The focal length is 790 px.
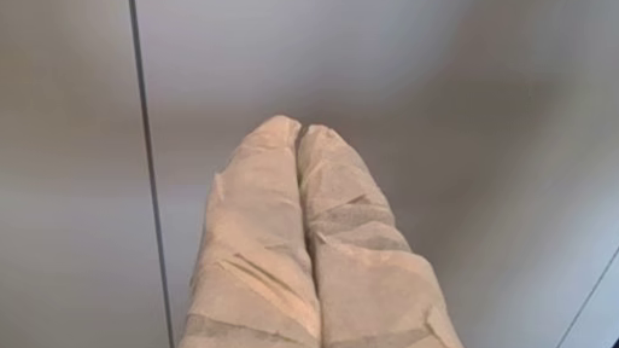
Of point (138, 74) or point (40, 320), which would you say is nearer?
point (138, 74)

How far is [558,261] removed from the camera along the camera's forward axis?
2.702ft

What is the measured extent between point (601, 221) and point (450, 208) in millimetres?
154

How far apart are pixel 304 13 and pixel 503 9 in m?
0.142

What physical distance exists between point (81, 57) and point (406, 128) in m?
0.266

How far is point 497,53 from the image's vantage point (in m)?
0.606

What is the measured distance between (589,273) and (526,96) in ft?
0.949

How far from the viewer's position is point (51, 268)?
746 millimetres

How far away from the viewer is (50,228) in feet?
2.288

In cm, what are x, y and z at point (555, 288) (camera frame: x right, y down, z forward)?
(25.8, 12.2, 86.4)

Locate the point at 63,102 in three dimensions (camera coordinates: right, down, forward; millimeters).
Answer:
(-190, -55, 587)

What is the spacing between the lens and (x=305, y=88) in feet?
1.994

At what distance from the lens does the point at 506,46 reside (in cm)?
60.1

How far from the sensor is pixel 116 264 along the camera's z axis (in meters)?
0.751

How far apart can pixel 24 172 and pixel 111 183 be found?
0.073 m

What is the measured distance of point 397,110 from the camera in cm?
63.8

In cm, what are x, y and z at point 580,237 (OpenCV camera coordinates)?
(26.1, 6.2, 79.8)

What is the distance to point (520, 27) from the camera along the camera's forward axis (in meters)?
0.589

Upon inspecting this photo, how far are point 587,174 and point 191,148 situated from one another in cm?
35.2
